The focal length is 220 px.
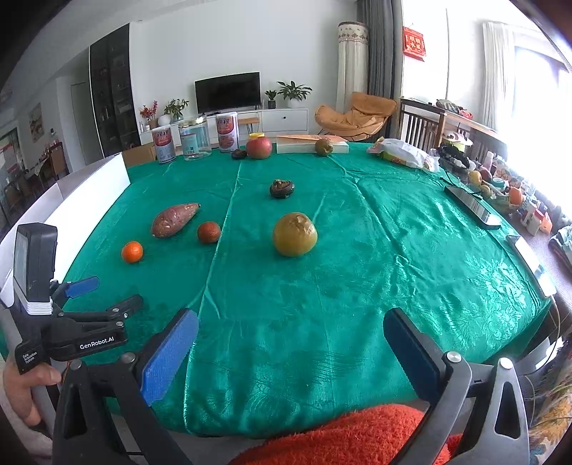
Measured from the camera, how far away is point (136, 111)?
2081 mm

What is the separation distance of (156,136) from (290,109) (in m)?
2.45

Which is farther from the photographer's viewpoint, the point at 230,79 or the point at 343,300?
the point at 230,79

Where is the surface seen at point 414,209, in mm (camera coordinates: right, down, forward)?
(224, -65, 345)

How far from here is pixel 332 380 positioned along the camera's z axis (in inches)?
5.98

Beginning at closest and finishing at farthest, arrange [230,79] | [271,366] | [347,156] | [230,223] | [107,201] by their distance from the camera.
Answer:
[271,366] → [230,223] → [107,201] → [347,156] → [230,79]

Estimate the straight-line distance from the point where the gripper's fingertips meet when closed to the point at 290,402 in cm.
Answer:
8.5

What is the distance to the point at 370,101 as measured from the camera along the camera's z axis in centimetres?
194.4

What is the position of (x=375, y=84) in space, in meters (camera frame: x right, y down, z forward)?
(1.038, -1.946, 1.976)

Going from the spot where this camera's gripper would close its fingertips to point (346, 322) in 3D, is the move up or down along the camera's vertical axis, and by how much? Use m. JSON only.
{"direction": "down", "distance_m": 0.035}

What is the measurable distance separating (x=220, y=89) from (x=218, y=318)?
120.62 inches

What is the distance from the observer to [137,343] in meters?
0.17

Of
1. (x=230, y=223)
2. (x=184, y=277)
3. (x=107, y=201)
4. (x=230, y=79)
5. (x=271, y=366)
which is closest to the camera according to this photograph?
(x=271, y=366)

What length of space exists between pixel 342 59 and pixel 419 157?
8.495ft

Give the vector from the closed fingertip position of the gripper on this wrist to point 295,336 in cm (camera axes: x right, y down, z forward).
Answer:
(0.4, 4.4, 5.6)

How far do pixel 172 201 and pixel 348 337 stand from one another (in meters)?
0.39

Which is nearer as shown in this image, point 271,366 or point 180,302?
point 271,366

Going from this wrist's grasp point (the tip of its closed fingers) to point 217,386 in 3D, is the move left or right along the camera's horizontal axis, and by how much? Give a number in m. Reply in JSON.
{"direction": "left", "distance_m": 0.060}

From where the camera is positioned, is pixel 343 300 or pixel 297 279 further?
pixel 297 279

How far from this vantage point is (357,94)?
203.7 cm

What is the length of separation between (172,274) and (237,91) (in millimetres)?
2964

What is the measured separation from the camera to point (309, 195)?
1.252 ft

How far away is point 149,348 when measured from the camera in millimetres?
69

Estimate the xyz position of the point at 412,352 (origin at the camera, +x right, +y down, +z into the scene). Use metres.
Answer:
(0.053, 0.046, 0.076)

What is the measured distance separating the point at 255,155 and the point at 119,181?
1.221 feet

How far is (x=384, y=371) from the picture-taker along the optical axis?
153 mm

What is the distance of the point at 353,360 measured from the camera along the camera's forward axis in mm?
165
